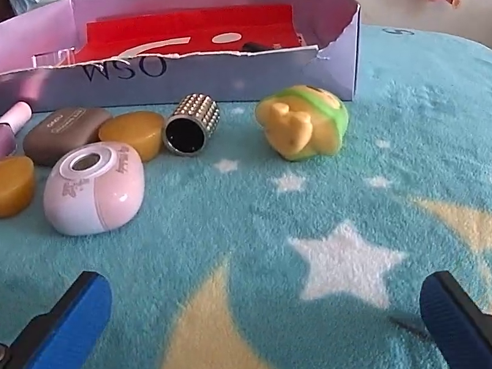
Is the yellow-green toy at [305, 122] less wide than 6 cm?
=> yes
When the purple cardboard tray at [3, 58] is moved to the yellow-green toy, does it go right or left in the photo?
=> right
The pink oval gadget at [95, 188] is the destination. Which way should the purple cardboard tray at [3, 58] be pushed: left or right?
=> right
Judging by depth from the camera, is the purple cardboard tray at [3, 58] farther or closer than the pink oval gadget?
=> farther
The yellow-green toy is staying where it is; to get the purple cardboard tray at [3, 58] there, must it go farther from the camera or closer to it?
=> closer
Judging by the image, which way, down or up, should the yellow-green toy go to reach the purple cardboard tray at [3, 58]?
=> up
